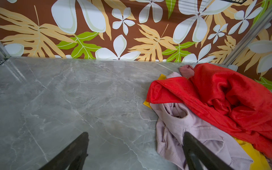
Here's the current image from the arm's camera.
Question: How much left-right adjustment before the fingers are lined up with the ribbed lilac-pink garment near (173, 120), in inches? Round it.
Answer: 3 inches right

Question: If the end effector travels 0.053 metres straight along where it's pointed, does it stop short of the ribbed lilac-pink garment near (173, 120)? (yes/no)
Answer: yes

